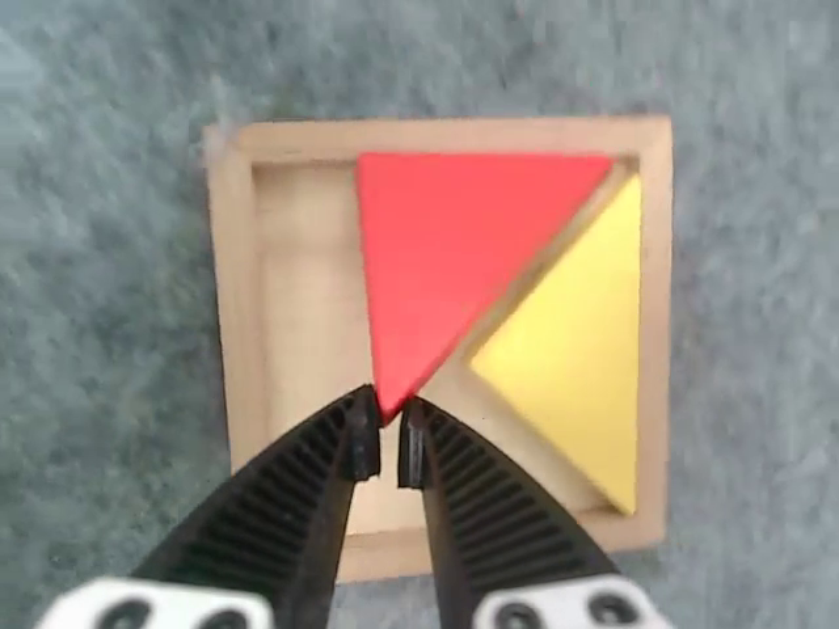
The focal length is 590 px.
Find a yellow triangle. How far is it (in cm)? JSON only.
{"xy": [560, 359], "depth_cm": 16.3}
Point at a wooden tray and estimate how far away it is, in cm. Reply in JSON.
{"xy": [292, 302], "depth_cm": 15.7}
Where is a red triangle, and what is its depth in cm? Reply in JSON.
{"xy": [452, 223], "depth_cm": 14.2}
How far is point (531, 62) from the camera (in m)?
0.159
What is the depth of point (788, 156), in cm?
17.7
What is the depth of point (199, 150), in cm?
14.8
